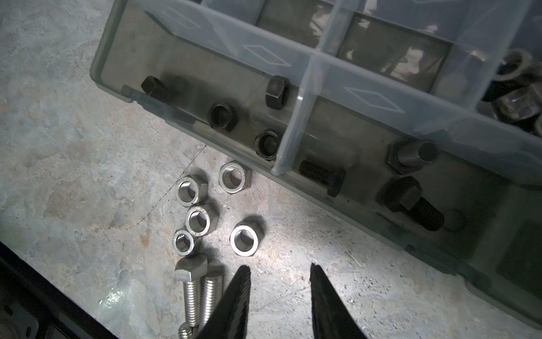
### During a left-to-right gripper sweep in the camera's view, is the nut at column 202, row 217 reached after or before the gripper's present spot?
before

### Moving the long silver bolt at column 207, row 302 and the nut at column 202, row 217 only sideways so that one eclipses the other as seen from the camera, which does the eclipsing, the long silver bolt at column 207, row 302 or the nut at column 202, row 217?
the long silver bolt

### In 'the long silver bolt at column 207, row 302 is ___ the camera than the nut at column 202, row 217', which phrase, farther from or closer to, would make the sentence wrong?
farther from

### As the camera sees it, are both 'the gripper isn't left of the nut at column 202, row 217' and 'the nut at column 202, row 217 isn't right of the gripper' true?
yes

